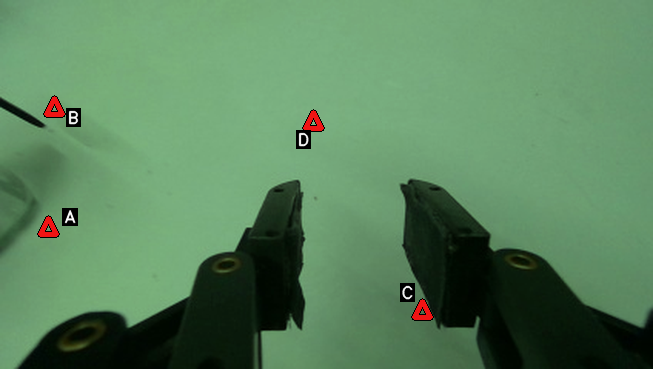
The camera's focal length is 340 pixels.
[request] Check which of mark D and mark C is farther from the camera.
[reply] Mark D
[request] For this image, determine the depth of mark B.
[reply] 232 millimeters
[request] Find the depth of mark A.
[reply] 182 millimeters
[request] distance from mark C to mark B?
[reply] 270 millimeters
